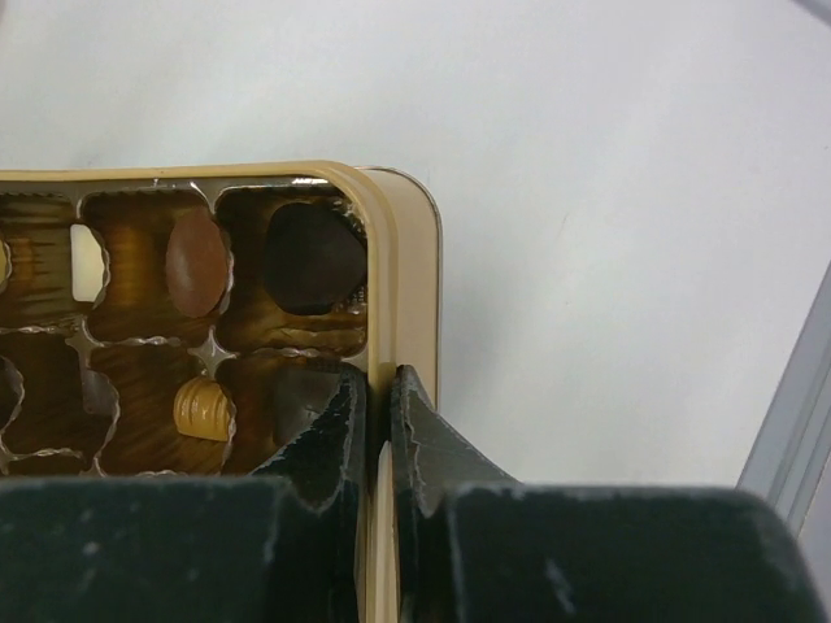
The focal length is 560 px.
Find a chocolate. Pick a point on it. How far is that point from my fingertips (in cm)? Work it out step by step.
Where the fingertips would meet: pixel (380, 376), depth ~ 15.0 cm
Chocolate: pixel (314, 253), depth ~ 17.2 cm
Forward = object depth - fingertip depth = 17.2 - 15.0 = 2.2 cm
Right of the fingertips ~ -2.0 cm
Down from the fingertips ~ -3.5 cm
Distance = sqrt(forward**2 + right**2 + down**2) = sqrt(2.2**2 + (-2.0)**2 + (-3.5)**2) = 4.6 cm
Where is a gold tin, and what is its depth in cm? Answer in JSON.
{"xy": [43, 375], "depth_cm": 19.5}
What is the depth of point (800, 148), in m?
0.388
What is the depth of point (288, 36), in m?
0.341
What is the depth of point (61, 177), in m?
0.161
